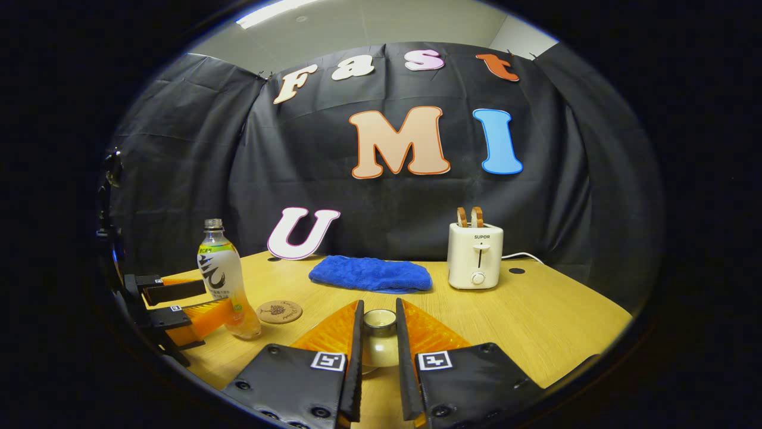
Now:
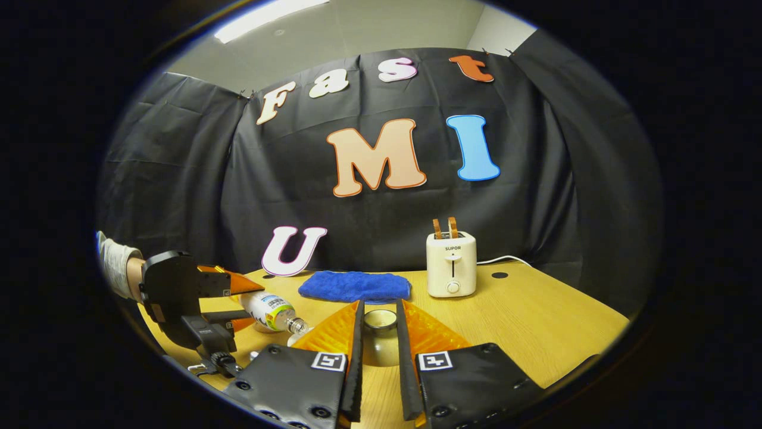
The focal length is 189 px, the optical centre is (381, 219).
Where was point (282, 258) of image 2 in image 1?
[290, 241]
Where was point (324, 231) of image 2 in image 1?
[337, 214]
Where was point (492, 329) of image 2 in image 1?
[519, 322]
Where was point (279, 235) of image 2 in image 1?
[288, 216]
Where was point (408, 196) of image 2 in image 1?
[429, 184]
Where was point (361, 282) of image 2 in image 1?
[378, 268]
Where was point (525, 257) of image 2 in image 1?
[540, 255]
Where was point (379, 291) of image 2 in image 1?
[399, 279]
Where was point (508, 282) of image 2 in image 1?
[525, 277]
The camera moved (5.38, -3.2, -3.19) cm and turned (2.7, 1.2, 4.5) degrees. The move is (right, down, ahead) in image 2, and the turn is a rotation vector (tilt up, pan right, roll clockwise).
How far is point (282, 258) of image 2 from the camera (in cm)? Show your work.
Match in image 1: (290, 241)
Lens distortion: too large to triangulate
Depth ~ 82.3 cm
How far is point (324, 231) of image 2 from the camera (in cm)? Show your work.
Match in image 1: (337, 214)
Lens distortion: small
Without the rotation = (337, 214) rotated by (-2.7, -1.2, -4.5) degrees = (333, 227)
Disparity in x = 333 - 324 = 9 px, too small to triangulate
Depth ~ 82.8 cm
